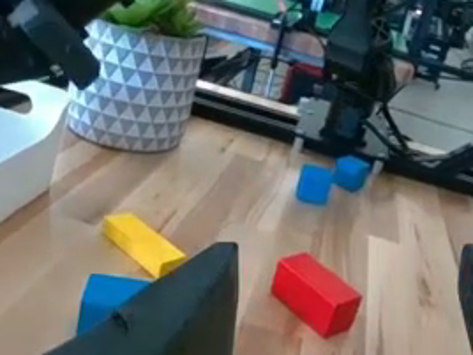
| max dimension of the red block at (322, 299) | 7 centimetres |
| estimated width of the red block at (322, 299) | 4 centimetres |
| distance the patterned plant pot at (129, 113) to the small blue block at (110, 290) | 29 centimetres |
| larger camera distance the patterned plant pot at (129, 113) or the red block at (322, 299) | the patterned plant pot |
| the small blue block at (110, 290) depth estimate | 34 centimetres |
